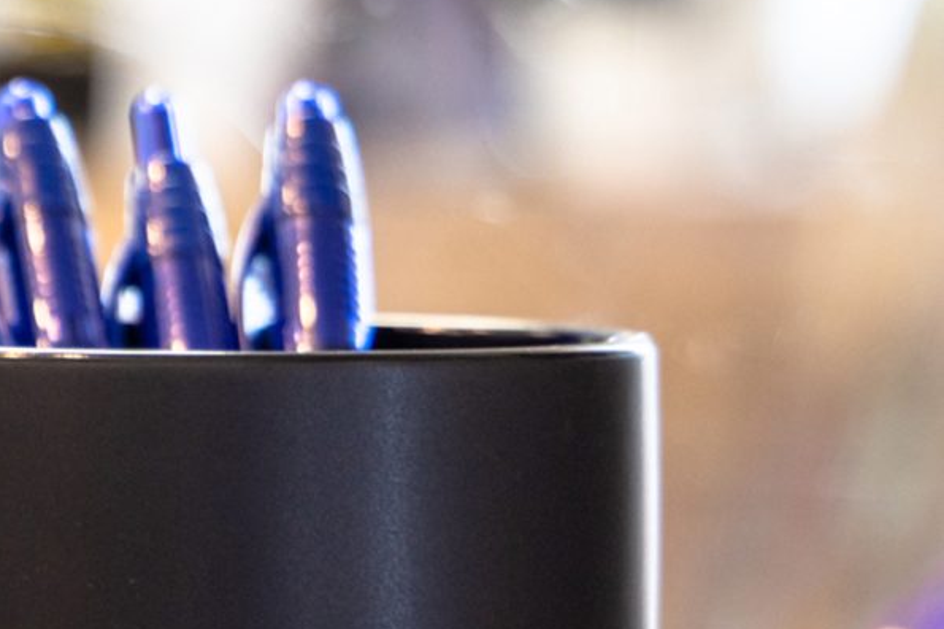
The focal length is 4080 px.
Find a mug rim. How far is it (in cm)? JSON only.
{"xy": [391, 340], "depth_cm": 48.3}
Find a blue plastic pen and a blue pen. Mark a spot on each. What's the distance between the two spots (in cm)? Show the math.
Blue plastic pen: at (34, 231), depth ~ 44.5 cm
Blue pen: at (305, 232), depth ~ 44.1 cm
Difference in the image plane ~ 3.0 cm
Depth difference = 44.5 - 44.1 = 0.4 cm
Straight-line distance = sqrt(difference in the image plane**2 + depth difference**2) = sqrt(3.0**2 + 0.4**2) = 3.0 cm
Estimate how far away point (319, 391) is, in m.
0.417
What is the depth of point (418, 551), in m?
0.423
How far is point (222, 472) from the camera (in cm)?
41.8
